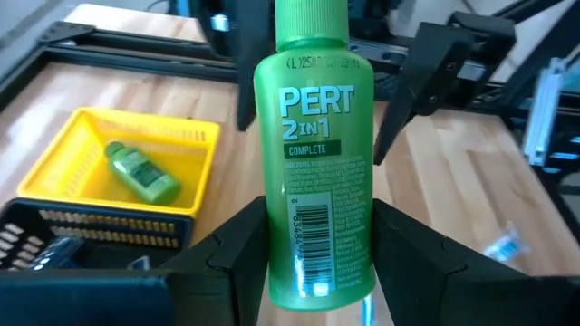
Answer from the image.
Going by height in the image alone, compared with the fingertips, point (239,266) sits lower.
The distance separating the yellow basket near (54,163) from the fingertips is 29.2 cm.
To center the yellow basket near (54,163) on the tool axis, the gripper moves 23.8 cm to the left and 3.8 cm down.
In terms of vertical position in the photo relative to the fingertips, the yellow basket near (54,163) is further up.
